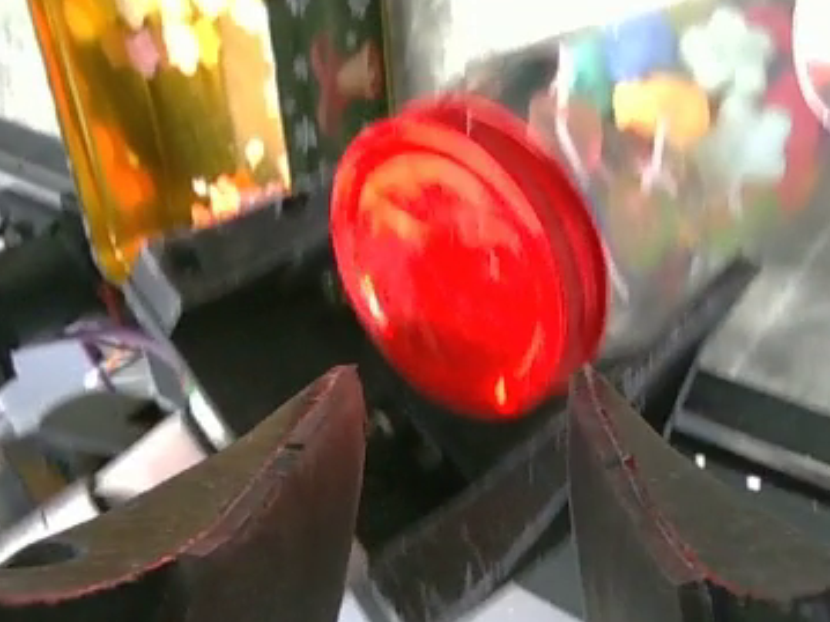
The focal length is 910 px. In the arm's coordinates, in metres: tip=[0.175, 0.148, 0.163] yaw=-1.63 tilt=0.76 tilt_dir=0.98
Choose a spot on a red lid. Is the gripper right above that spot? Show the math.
Red lid: pixel (468, 250)
Spot straight below the gripper: (564, 319)
Offset right in the picture ≈ -0.021 m
Offset up in the picture ≈ 0.009 m
Picture right, in the arm's axes = (cos(yaw), sin(yaw)) = (cos(-1.63), sin(-1.63)) = (-0.059, -0.998)
Picture up, in the arm's axes = (-sin(yaw), cos(yaw)) = (0.998, -0.059)
Move = offset right * picture right + offset up * picture up = -0.021 * (-0.059, -0.998) + 0.009 * (0.998, -0.059) = (0.010, 0.020) m
Target = tip + move = (0.175, 0.148) + (0.010, 0.020) = (0.185, 0.168) m
Length of the move = sqrt(0.010^2 + 0.020^2) = 0.022 m
Lined up (within 0.02 m)? 0.022 >= 0.02, so no
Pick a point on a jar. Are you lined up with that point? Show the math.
Jar: pixel (530, 220)
Spot straight below the gripper: (564, 319)
Offset right in the picture ≈ -0.006 m
Offset up in the picture ≈ 0.020 m
Picture right, in the arm's axes = (cos(yaw), sin(yaw)) = (cos(-1.63), sin(-1.63)) = (-0.059, -0.998)
Picture up, in the arm's axes = (-sin(yaw), cos(yaw)) = (0.998, -0.059)
Move = offset right * picture right + offset up * picture up = -0.006 * (-0.059, -0.998) + 0.020 * (0.998, -0.059) = (0.020, 0.005) m
Target = tip + move = (0.175, 0.148) + (0.020, 0.005) = (0.195, 0.153) m
Length of the move = sqrt(0.020^2 + 0.005^2) = 0.021 m
Lined up (within 0.02 m)? 0.021 >= 0.02, so no
